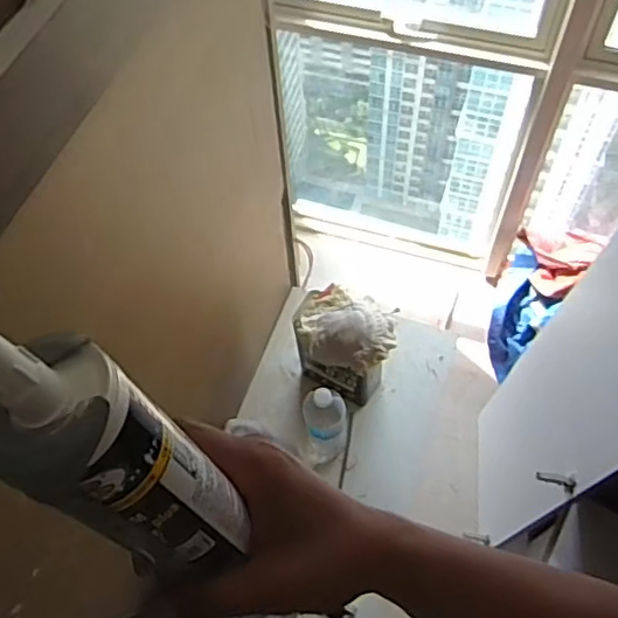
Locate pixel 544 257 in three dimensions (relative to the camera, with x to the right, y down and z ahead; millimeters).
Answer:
(694, -150, 1951)

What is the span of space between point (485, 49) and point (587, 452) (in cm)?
102.4

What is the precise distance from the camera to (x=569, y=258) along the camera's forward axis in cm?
184.2

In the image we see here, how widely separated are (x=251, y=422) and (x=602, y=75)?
118.2 centimetres

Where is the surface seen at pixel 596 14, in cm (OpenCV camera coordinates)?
(65.7, -67.2, 152.2)

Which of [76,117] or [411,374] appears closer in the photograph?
[76,117]

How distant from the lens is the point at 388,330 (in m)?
1.198

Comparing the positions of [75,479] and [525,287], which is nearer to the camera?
[75,479]

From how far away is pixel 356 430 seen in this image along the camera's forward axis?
135.8 centimetres

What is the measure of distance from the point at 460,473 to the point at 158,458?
6.211ft

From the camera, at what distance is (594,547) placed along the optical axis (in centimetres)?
143.1

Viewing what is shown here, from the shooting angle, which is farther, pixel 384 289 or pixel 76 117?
pixel 384 289

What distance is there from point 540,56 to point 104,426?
5.597ft

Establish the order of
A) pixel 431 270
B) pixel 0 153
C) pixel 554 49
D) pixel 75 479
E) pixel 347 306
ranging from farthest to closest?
pixel 431 270, pixel 554 49, pixel 347 306, pixel 0 153, pixel 75 479

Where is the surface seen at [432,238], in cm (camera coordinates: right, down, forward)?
(46.5, -26.2, 249.5)

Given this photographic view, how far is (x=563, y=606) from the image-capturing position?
1.194ft

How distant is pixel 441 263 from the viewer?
7.916 feet

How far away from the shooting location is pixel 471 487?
1.993 meters

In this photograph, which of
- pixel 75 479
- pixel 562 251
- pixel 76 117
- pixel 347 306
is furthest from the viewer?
pixel 562 251

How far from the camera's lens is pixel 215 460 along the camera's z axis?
0.319 meters

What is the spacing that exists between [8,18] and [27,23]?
11mm

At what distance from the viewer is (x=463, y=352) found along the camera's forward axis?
84.09 inches

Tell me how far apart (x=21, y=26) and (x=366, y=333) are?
0.838 m
